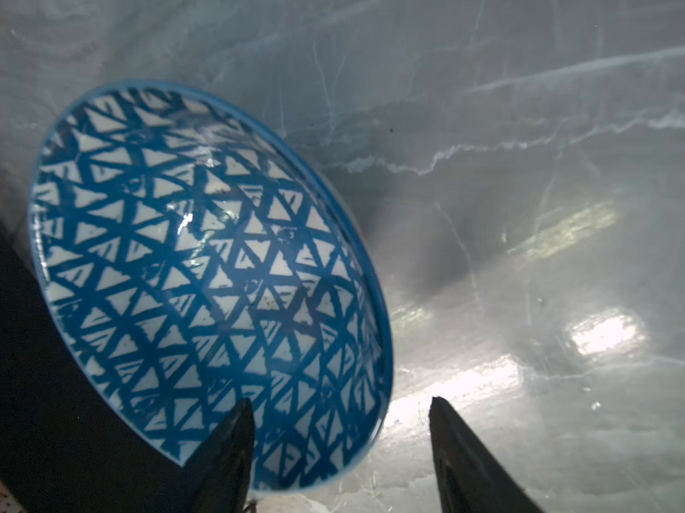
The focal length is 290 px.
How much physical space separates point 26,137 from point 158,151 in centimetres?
13.9

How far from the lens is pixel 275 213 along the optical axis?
0.11 meters

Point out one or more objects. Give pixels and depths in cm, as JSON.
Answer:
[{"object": "triangle bowl", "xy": [189, 266], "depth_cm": 12.8}]

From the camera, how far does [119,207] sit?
101mm

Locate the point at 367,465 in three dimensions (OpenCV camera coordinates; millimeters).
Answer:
(14, 107, 160)

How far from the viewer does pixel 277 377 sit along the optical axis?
0.404 feet

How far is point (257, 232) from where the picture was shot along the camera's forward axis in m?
0.12

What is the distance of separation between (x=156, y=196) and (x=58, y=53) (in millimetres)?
100

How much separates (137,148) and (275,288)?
68 mm

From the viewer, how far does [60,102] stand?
0.468ft

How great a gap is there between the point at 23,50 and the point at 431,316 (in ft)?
0.75

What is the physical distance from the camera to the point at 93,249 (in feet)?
0.33

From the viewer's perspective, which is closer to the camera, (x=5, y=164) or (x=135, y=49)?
(x=135, y=49)

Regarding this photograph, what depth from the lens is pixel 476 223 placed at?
0.10 m

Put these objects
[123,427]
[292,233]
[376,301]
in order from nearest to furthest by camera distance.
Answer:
[376,301], [292,233], [123,427]

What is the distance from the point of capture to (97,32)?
0.407 feet

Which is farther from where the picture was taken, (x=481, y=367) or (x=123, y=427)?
(x=123, y=427)

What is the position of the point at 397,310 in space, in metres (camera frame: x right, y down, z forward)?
(0.023, 0.022, 0.125)
